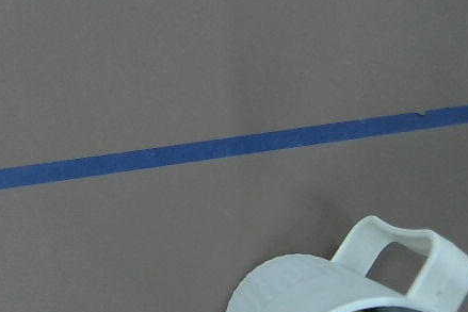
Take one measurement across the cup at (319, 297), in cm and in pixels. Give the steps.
Real size ≈ 10.3 cm
Edge pixels: (231, 297), (464, 297)
Size in pixels = 464 - 231 = 233 px
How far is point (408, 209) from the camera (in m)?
0.264
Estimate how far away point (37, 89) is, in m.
0.252
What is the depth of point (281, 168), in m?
0.260
